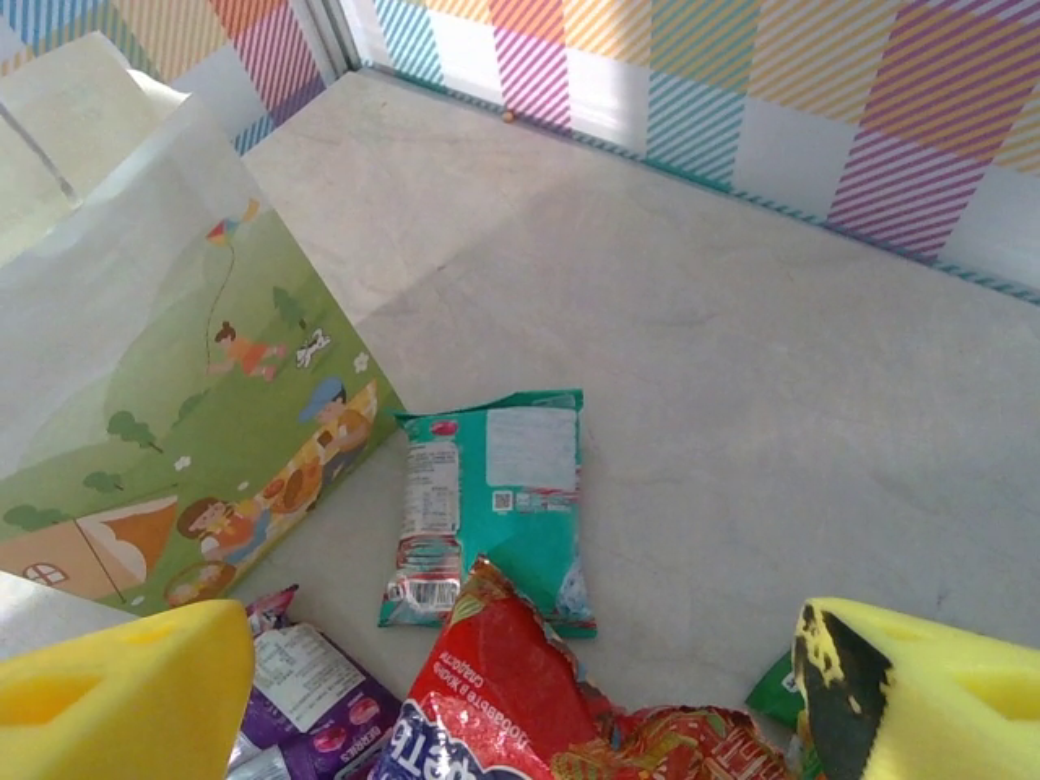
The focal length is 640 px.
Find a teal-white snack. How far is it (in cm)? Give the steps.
Location: (493, 467)
Endpoints: (405, 513), (577, 513)
Apparent span = 577 − 405 = 172 px
Real span ≈ 10.7 cm
Distance from the camera = focal length × real span / apparent span = 640 × 10.7 / 172 = 39.8 cm
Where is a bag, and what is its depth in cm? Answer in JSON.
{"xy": [192, 390], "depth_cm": 30.2}
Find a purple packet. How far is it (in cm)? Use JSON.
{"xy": [319, 714], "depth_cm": 34.0}
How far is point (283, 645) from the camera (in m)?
0.36
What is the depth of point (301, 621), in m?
0.41
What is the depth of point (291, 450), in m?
0.39
